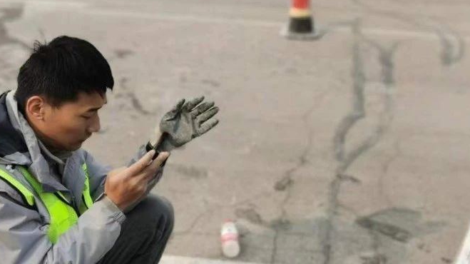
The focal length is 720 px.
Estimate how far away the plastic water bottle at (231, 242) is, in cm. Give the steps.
Opposite edges: (228, 221), (231, 258)
True size ≈ 17.4 cm
Size in the image = √((231 - 228)² + (258 - 221)²) = 37 px
Distance = focal length × true size / size in the image = 720 × 17.4 / 37 = 338.6 cm
